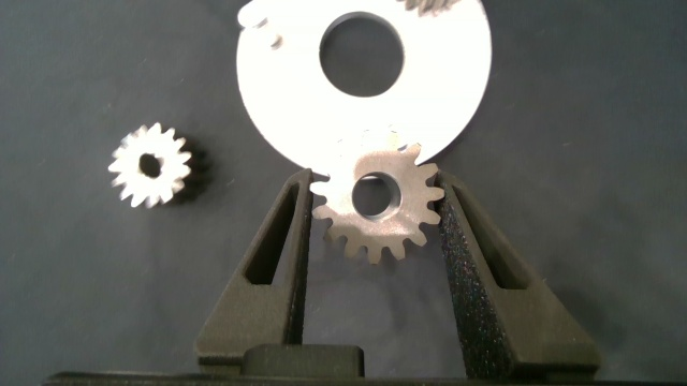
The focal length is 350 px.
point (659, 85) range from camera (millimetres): 188
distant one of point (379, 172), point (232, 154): point (232, 154)
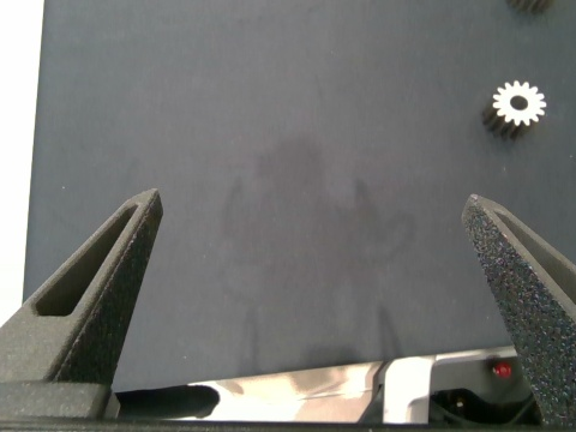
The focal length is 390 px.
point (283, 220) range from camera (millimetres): 344
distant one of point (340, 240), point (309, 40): point (309, 40)
